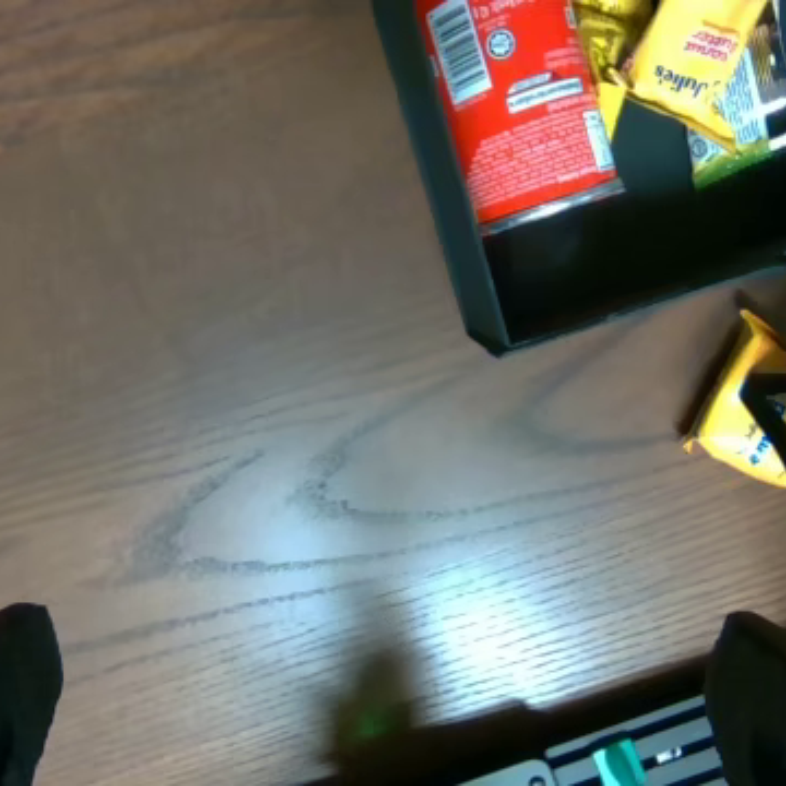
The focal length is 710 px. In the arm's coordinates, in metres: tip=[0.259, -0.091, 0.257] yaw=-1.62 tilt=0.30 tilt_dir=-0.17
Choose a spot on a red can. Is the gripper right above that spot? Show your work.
Red can: at (501, 42)
Spot straight below the gripper: (358, 376)
Gap right in the image: about 0.053 m
Gap up in the image: about 0.138 m
Image right, in the arm's axes = (cos(yaw), sin(yaw)) = (cos(-1.62), sin(-1.62)) = (-0.049, -0.999)
Image up, in the arm's axes = (-sin(yaw), cos(yaw)) = (0.999, -0.049)
Move = gap right * image right + gap up * image up = 0.053 * (-0.049, -0.999) + 0.138 * (0.999, -0.049) = (0.135, -0.060) m
Goal = tip + move = (0.259, -0.091) + (0.135, -0.060) = (0.394, -0.151) m
Distance to move = sqrt(0.135^2 + (-0.060)^2) = 0.148 m
Lined up (within 0.02 m)? 0.148 >= 0.02, so no
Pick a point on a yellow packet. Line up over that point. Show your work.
Yellow packet: at (730, 435)
Spot straight below the gripper: (358, 376)
Gap right in the image: about 0.183 m
Gap up in the image: about -0.026 m
Image right, in the arm's axes = (cos(yaw), sin(yaw)) = (cos(-1.62), sin(-1.62)) = (-0.049, -0.999)
Image up, in the arm's axes = (-sin(yaw), cos(yaw)) = (0.999, -0.049)
Move = gap right * image right + gap up * image up = 0.183 * (-0.049, -0.999) + (-0.026) * (0.999, -0.049) = (-0.035, -0.182) m
Goal = tip + move = (0.259, -0.091) + (-0.035, -0.182) = (0.224, -0.273) m
Distance to move = sqrt((-0.035)^2 + (-0.182)^2) = 0.185 m
Lined up already (within 0.02 m)? 0.185 >= 0.02, so no
